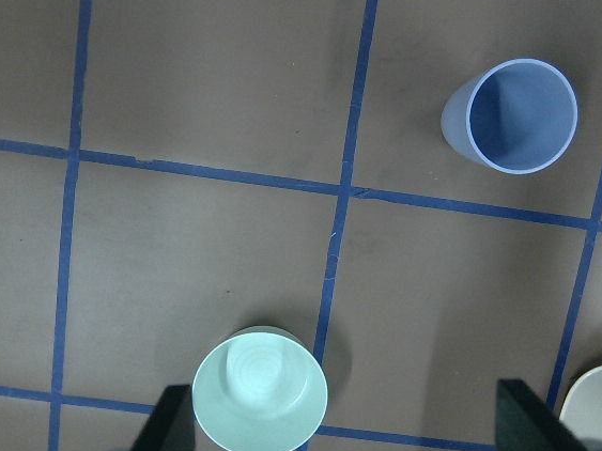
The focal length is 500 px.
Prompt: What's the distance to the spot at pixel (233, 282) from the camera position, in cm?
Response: ~45.5 cm

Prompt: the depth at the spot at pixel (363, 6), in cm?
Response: ~41.4 cm

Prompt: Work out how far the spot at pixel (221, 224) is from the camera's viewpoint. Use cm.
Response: ~44.6 cm

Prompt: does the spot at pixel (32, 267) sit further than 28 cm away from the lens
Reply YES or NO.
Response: YES

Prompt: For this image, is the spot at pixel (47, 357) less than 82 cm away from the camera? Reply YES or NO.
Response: YES

